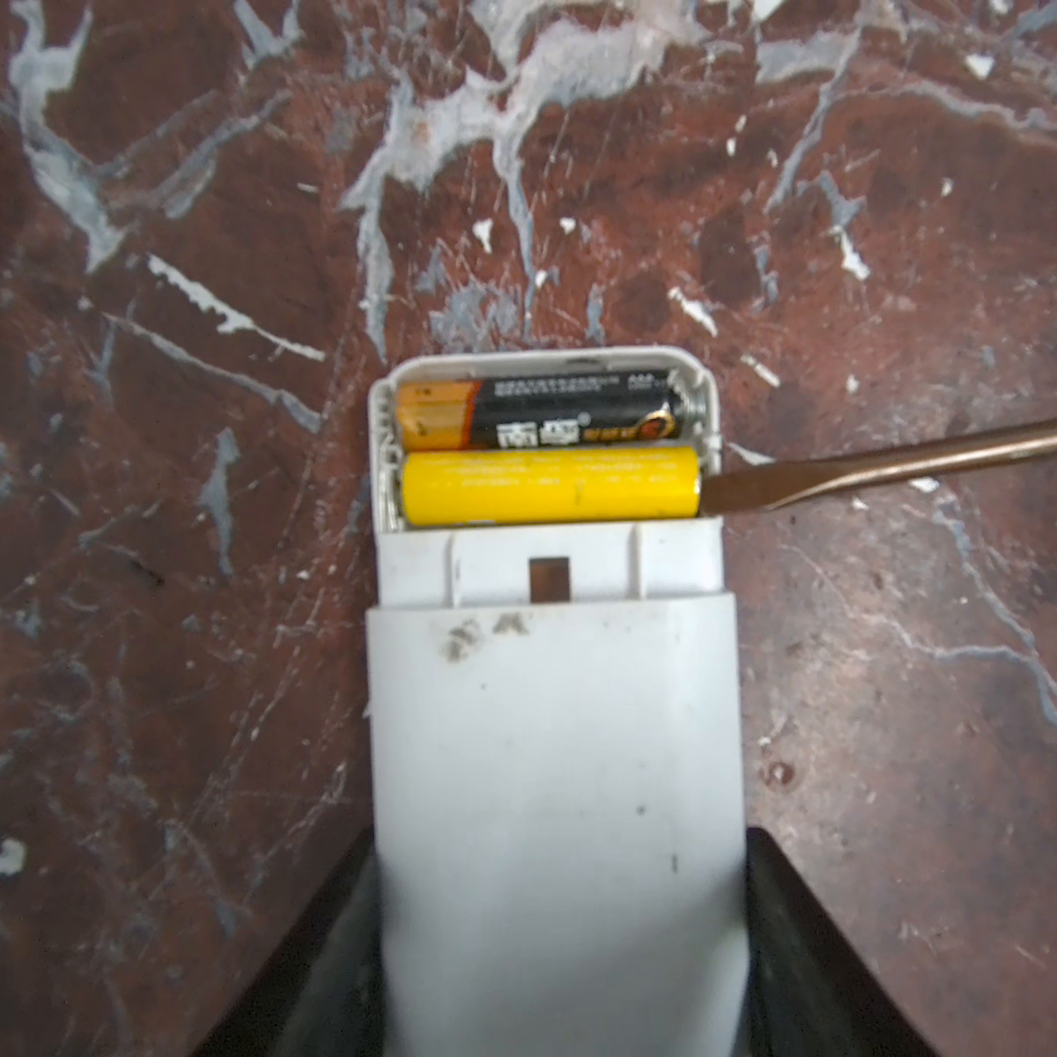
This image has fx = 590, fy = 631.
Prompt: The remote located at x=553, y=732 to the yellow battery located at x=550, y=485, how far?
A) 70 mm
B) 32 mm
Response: B)

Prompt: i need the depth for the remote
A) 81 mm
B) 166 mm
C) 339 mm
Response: A)

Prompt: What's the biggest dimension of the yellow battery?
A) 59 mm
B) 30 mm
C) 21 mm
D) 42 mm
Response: D)

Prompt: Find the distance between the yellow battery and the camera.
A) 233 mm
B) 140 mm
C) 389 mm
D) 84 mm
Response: D)

